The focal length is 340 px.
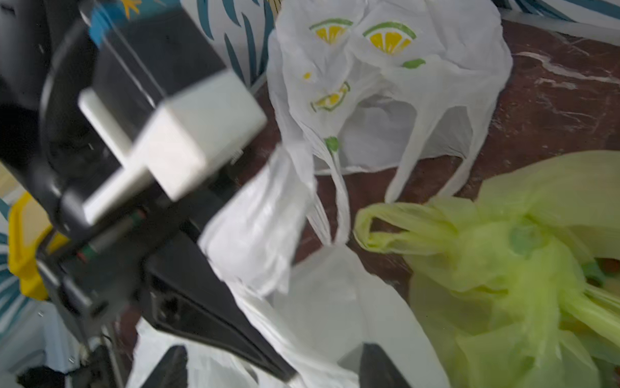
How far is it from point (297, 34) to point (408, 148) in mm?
259

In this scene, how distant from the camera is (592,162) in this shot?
255 millimetres

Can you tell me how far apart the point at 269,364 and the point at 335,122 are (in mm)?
362

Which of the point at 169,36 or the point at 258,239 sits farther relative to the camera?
the point at 258,239

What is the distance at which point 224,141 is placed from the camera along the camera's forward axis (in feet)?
0.304

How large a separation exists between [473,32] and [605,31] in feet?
0.451

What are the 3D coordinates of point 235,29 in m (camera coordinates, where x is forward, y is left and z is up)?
(0.632, 0.145, 0.298)

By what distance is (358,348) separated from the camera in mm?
187

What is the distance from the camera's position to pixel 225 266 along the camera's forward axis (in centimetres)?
14.2

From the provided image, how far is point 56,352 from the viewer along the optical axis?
22.52 inches

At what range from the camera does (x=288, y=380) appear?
0.521 ft

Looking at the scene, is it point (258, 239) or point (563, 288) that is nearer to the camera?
point (258, 239)

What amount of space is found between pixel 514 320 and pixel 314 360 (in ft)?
0.494

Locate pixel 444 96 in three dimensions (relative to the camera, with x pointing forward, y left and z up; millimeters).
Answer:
(426, -158, 111)

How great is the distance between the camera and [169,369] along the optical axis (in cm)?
8.3

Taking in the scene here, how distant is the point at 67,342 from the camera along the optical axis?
0.571m

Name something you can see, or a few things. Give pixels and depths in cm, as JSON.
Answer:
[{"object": "yellow-green bag", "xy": [531, 277], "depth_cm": 22.9}]

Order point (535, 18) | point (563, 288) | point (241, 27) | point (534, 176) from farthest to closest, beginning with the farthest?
point (241, 27) > point (535, 18) > point (534, 176) > point (563, 288)
